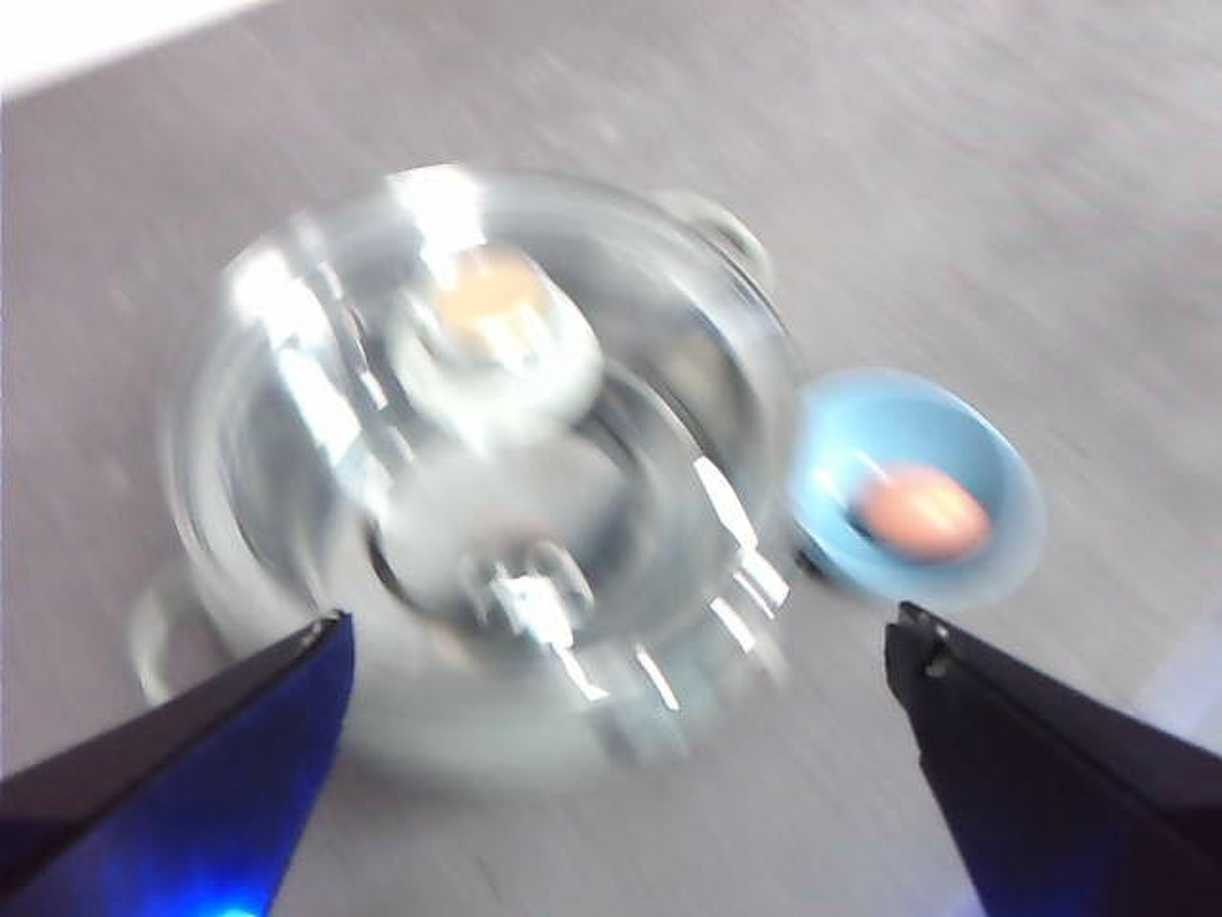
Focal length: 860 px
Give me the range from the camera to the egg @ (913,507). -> About 17.0 inches from the camera.
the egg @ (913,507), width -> Looks like 2.2 inches.
